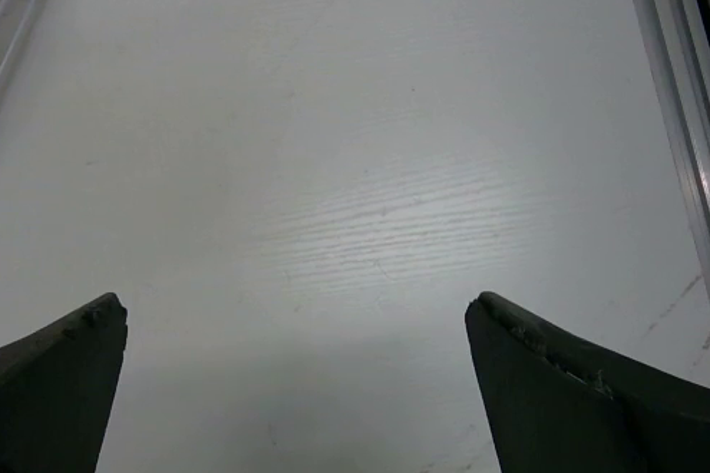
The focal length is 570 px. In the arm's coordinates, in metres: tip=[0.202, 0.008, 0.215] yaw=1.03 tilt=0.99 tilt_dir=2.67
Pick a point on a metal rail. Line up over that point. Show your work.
Metal rail: at (682, 83)
Going straight down, the gripper lands at: (332, 301)
Gap right in the picture ~ 0.238 m
Gap up in the picture ~ 0.142 m
Picture right, in the arm's axes = (cos(yaw), sin(yaw)) = (cos(1.03), sin(1.03)) = (0.515, 0.857)
Picture up, in the arm's axes = (-sin(yaw), cos(yaw)) = (-0.857, 0.515)
Move = gap right * picture right + gap up * picture up = 0.238 * (0.515, 0.857) + 0.142 * (-0.857, 0.515) = (0.001, 0.277) m
Goal = tip + move = (0.202, 0.008) + (0.001, 0.277) = (0.203, 0.285) m
Distance to move = sqrt(0.001**2 + 0.277**2) = 0.277 m
Lined up before moving (within 0.02 m)? 0.277 >= 0.02, so no
